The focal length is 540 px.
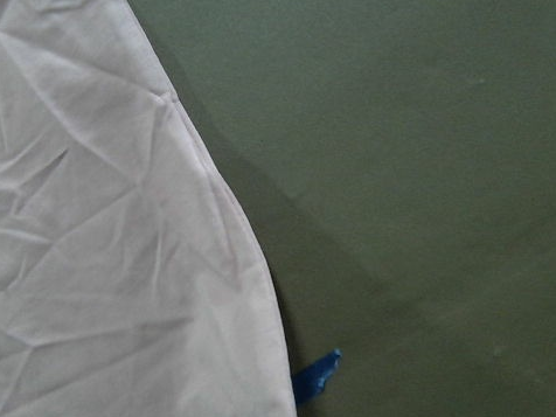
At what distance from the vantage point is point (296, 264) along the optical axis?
19.5cm

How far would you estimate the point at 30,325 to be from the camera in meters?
0.21

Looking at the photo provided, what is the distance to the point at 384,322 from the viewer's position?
0.19m

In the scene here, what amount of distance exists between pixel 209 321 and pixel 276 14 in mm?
115

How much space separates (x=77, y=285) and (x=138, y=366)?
39mm

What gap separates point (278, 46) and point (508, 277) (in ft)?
0.37

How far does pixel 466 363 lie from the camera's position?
188mm

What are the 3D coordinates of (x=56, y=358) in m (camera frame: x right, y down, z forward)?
(-0.085, 0.058, 0.206)

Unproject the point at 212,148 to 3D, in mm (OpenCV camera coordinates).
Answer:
(-24, -22, 199)

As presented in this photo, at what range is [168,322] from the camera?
201 mm

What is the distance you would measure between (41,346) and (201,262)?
0.07m

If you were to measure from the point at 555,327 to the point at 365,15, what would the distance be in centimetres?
12.5

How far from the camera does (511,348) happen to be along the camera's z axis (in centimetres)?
18.7

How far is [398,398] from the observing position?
7.52 inches

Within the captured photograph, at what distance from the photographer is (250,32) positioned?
19.7cm

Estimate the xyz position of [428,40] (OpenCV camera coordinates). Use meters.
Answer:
(0.052, -0.059, 0.190)

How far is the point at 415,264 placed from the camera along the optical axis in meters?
0.19

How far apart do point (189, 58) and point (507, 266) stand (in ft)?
0.44
